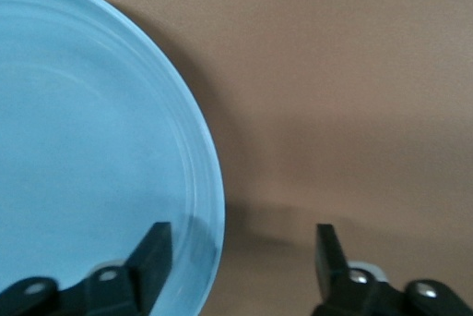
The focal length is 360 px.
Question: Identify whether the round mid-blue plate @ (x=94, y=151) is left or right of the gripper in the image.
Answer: Hmm, left.

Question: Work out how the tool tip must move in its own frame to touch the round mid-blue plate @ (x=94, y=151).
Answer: You'd move 70 mm to the left, 41 mm up and 5 mm forward.

